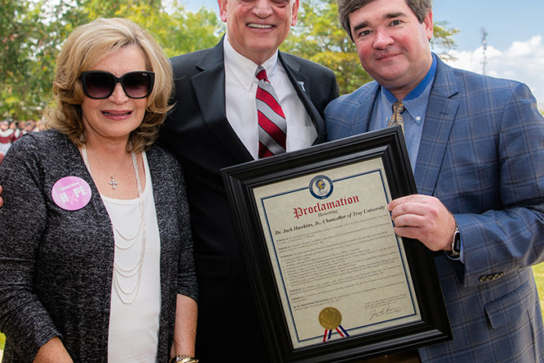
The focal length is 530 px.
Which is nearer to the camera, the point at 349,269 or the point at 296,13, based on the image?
the point at 349,269

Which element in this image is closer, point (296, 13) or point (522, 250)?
point (522, 250)

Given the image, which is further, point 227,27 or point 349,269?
point 227,27

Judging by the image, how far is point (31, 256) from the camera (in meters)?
1.87

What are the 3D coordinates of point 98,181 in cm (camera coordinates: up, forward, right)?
(0, 205, -66)

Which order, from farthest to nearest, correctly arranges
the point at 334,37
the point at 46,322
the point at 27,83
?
the point at 334,37 > the point at 27,83 > the point at 46,322

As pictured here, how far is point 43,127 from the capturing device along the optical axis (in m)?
2.16

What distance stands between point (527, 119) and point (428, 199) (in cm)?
54

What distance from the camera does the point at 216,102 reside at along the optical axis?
2427 millimetres

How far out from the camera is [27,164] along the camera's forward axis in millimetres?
1907

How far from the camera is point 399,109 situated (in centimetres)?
225

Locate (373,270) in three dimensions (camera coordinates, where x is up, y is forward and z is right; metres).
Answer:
(-0.32, 1.91, 0.36)

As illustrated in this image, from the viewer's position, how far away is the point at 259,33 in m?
2.56

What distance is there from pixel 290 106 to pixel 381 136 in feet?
3.13

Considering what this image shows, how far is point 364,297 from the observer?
6.31ft

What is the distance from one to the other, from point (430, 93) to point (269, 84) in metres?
0.80

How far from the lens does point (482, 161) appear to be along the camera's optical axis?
2011 mm

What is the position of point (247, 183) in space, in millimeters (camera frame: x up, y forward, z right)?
(-5, 1921, -87)

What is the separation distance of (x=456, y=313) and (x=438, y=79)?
0.93m

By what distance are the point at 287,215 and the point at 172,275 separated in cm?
56

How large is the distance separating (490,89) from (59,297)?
1784mm

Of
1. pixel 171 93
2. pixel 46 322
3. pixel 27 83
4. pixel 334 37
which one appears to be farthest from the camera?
pixel 334 37

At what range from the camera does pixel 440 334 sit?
1.90m
